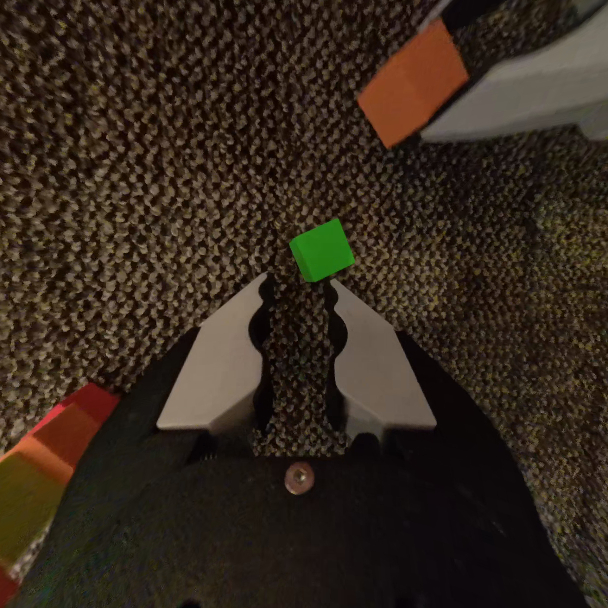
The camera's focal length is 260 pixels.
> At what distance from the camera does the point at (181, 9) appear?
Around 13.1 cm.
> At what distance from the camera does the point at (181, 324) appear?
Around 14.6 cm.
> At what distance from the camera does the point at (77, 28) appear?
Around 12.3 cm.
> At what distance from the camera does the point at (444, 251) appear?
Around 17.4 cm.
